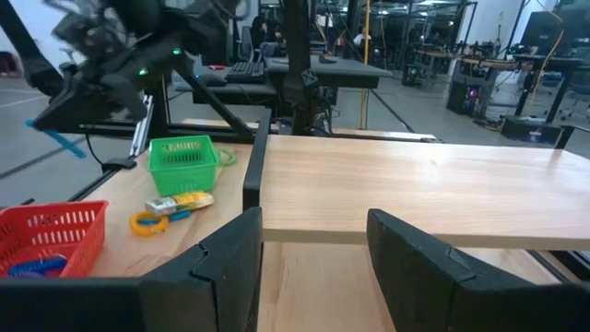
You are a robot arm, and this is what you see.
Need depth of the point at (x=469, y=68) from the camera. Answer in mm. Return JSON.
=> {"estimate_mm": 4140}
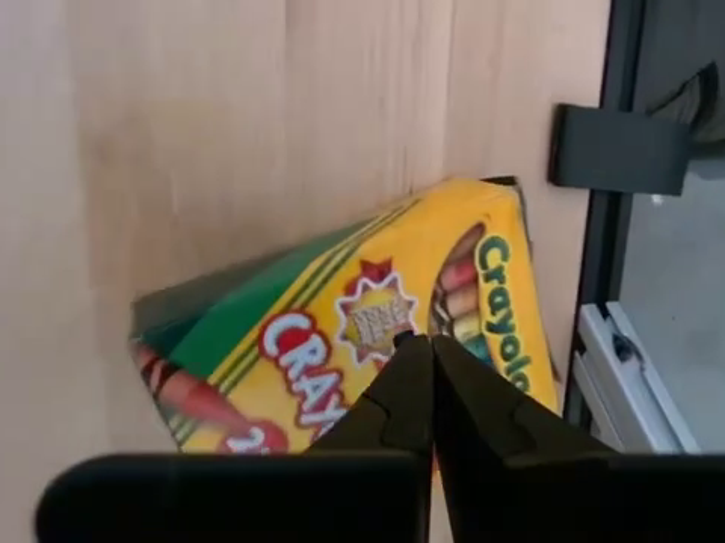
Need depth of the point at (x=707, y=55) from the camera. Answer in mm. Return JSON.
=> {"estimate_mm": 160}
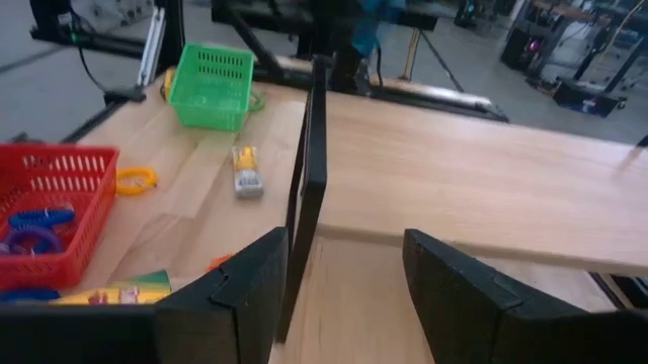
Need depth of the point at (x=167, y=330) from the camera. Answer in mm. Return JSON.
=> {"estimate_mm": 36}
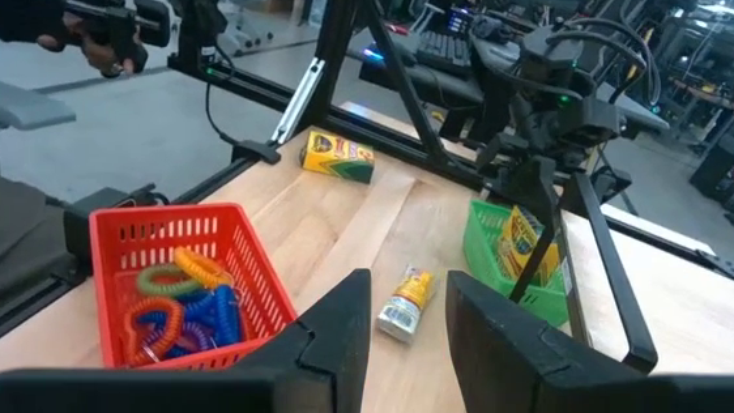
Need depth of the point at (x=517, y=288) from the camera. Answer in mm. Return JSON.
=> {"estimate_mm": 388}
